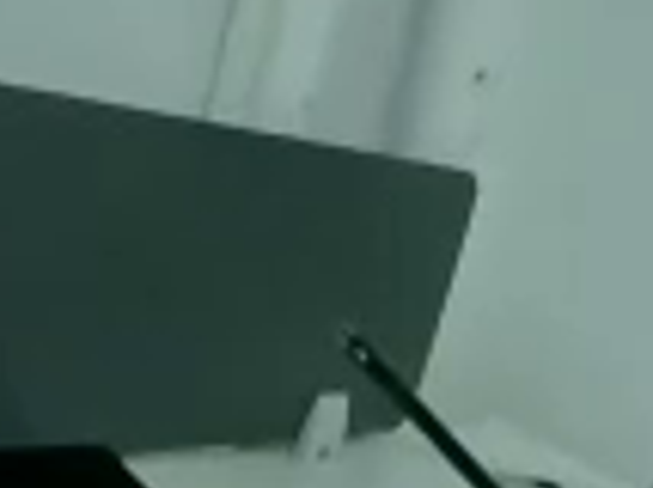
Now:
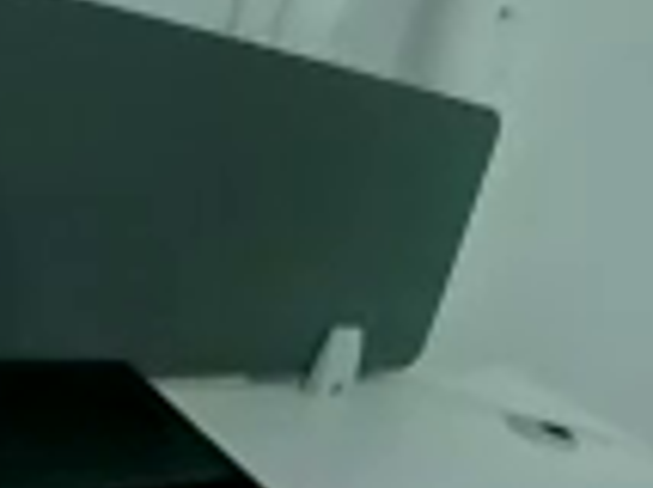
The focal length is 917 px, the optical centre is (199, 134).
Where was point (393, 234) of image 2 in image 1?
[373, 303]
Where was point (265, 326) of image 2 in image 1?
[247, 400]
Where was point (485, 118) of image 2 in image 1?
[462, 182]
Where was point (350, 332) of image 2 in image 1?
[335, 398]
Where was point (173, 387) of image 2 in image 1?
[152, 468]
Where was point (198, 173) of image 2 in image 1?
[173, 255]
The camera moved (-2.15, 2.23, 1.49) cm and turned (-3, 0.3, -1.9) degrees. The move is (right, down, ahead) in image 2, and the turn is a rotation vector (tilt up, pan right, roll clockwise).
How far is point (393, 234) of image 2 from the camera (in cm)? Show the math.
In image 1: (373, 303)
Lens distortion: small
With the camera's turn undone = (373, 303) rotated by (3, -0.3, 1.9) degrees = (362, 259)
Shift in x = 362 − 393 = -31 px
Pixels from centre = 362 − 199 = 163 px
Depth = (focal length × move right − pixels from centre × move ahead) ÷ shift = (917 × (-2.15) − 163 × 1.49) ÷ (-31) = (-1971.55 − 242.87) ÷ (-31) = -2214.42 ÷ (-31) = 71.4 cm
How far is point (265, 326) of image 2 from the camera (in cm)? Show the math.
In image 1: (247, 400)
Lens distortion: small
With the camera's turn undone = (247, 400) rotated by (3, -0.3, 1.9) degrees = (234, 350)
Shift in x = 234 − 265 = -31 px
Pixels from centre = 234 − 199 = 35 px
Depth = (focal length × move right − pixels from centre × move ahead) ÷ shift = (917 × (-2.15) − 35 × 1.49) ÷ (-31) = (-1971.55 − 52.15) ÷ (-31) = -2023.7 ÷ (-31) = 65.3 cm
